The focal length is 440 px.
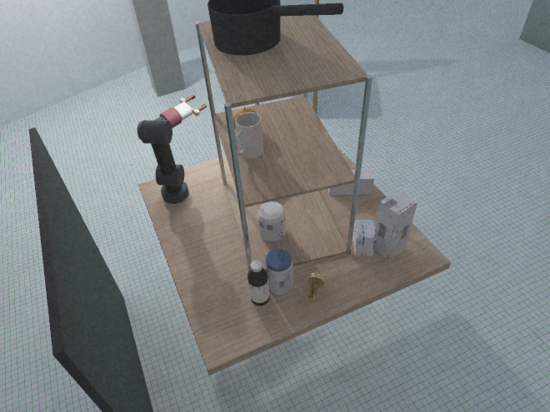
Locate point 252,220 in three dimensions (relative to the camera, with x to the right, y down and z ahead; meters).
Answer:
(-0.074, 0.047, 1.454)

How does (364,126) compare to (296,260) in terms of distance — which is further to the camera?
(296,260)

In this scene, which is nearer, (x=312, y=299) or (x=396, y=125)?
(x=312, y=299)

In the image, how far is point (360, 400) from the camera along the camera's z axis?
165.4cm

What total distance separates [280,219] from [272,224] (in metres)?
0.030

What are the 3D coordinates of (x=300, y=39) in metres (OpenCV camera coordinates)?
(0.061, -0.405, 1.075)

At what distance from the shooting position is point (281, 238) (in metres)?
1.385

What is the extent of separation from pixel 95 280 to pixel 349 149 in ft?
5.749

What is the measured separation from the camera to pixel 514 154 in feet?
8.510

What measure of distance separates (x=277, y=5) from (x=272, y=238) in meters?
0.667

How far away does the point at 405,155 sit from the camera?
263.5 cm

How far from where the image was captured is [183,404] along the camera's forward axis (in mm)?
1663

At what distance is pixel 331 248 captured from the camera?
4.453ft

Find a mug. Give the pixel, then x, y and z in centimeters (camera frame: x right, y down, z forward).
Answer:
(249,135), at (-6.8, -18.8, 116.6)

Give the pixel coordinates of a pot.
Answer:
(257, 25)

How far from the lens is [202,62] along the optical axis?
1.255 metres

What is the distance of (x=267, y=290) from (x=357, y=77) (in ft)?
1.985

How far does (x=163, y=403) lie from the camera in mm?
1667

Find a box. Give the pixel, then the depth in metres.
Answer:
[364, 237], 1.285 metres

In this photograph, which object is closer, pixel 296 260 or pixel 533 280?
pixel 296 260
